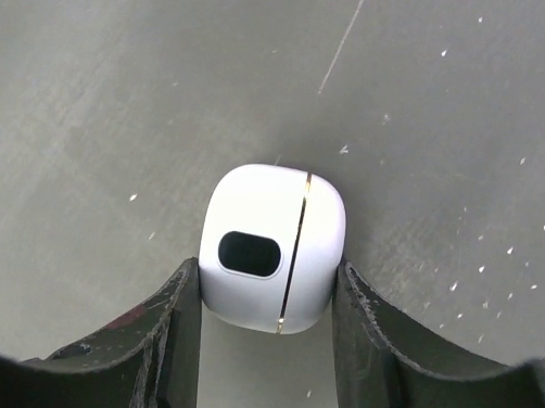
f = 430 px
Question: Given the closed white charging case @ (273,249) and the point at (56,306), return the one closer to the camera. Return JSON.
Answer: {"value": "closed white charging case @ (273,249)"}

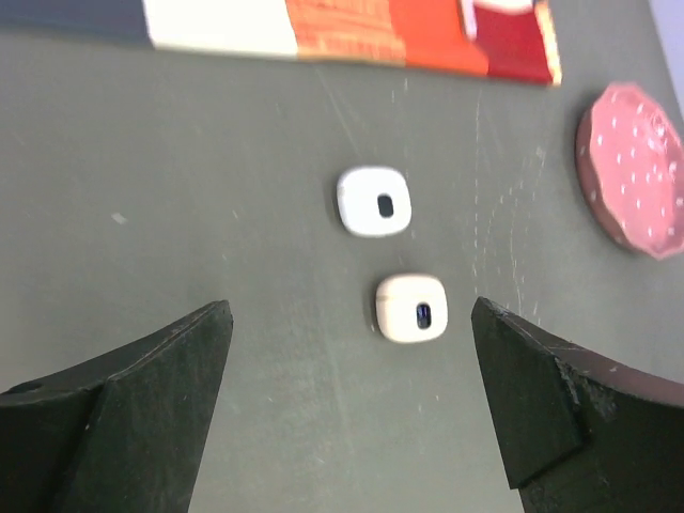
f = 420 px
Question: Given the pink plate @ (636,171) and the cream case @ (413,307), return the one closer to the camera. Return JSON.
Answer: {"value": "cream case"}

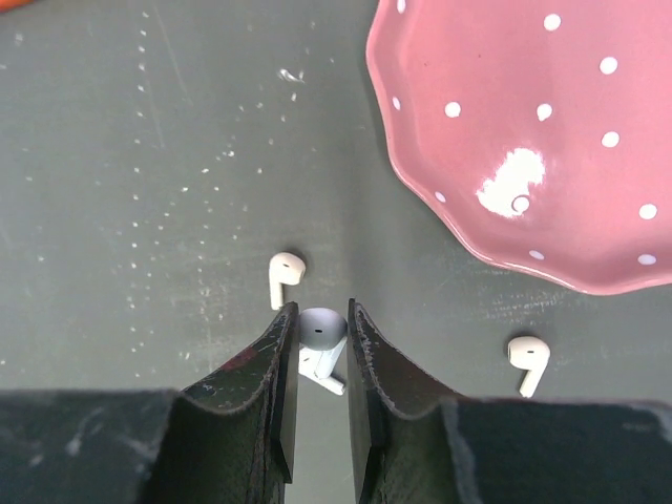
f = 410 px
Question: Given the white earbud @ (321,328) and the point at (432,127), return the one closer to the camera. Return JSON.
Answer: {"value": "white earbud @ (321,328)"}

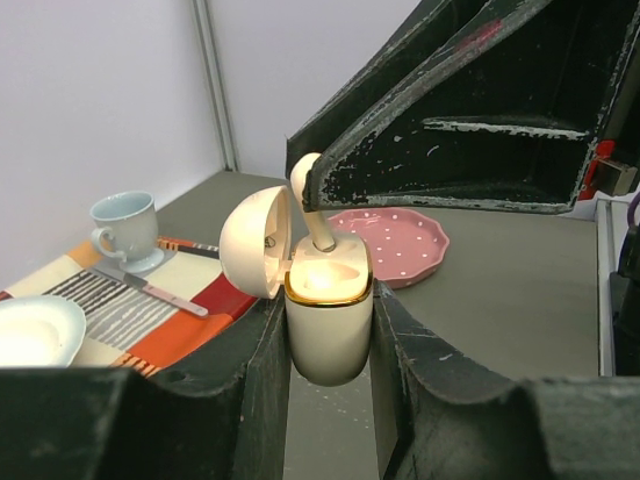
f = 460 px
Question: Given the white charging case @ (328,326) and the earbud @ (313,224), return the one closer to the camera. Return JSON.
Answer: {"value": "white charging case"}

